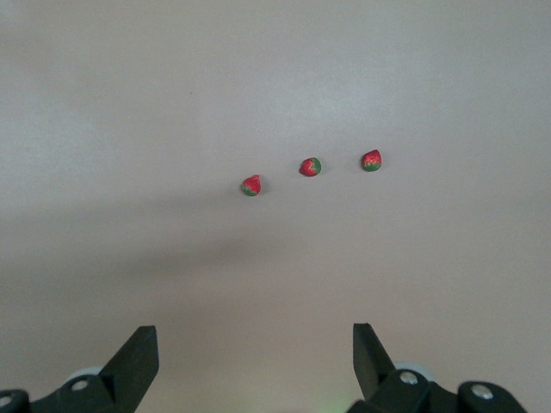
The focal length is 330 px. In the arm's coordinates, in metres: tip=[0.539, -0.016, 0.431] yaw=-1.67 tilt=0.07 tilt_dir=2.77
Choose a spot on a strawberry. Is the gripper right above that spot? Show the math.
Strawberry: at (251, 184)
Spot straight below the gripper: (273, 197)
Error right in the picture ~ -0.036 m
Error up in the picture ~ 0.026 m
Picture right, in the arm's axes = (cos(yaw), sin(yaw)) = (cos(-1.67), sin(-1.67)) = (-0.099, -0.995)
Picture up, in the arm's axes = (-sin(yaw), cos(yaw)) = (0.995, -0.099)
Move = error right * picture right + error up * picture up = -0.036 * (-0.099, -0.995) + 0.026 * (0.995, -0.099) = (0.029, 0.033) m
Target = tip + move = (0.539, -0.016) + (0.029, 0.033) = (0.568, 0.017) m
Distance to move = sqrt(0.029**2 + 0.033**2) = 0.044 m
Lined up (within 0.02 m)? 0.044 >= 0.02, so no
